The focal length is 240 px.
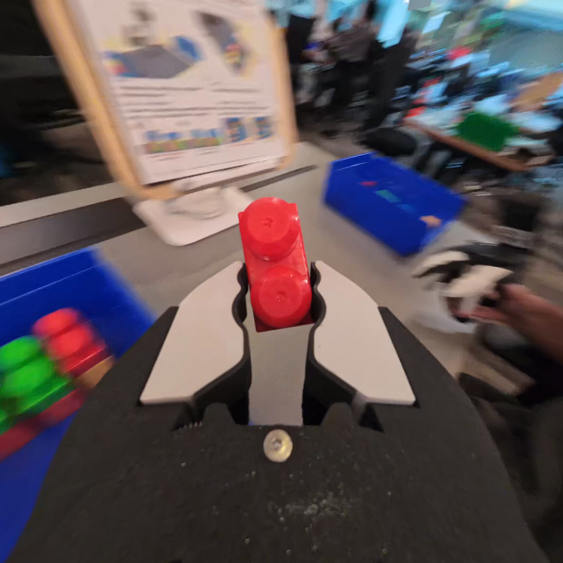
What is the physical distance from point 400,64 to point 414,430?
2804 millimetres

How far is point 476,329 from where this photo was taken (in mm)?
450

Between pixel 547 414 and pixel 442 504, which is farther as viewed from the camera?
pixel 547 414

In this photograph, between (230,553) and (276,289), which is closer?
(230,553)

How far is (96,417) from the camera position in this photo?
0.058 metres

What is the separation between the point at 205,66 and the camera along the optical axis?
1.117ft

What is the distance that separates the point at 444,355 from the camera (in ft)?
1.284

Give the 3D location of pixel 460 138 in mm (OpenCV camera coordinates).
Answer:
(1106, -883, 1460)

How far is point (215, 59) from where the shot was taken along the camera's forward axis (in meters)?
0.348

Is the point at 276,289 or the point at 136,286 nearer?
the point at 276,289

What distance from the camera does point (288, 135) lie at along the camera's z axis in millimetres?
479

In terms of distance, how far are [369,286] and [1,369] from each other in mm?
497

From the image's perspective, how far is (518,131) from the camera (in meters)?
1.286

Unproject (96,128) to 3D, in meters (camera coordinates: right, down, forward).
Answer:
(-0.216, -0.178, 0.276)

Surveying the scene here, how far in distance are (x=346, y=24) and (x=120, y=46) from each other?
437.5 centimetres

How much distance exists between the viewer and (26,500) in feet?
0.676

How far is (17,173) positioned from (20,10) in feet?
2.916
